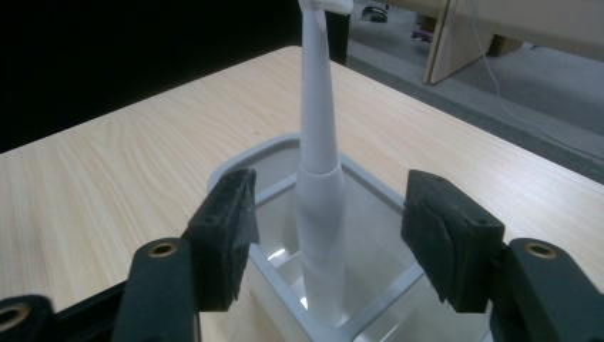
| the spot at (x=124, y=118)/the spot at (x=506, y=126) farther from lens | spot at (x=506, y=126) |
| closest to lens, the spot at (x=459, y=87) or the spot at (x=425, y=126) | spot at (x=425, y=126) |
| white holder position in the image | (x=274, y=153) |
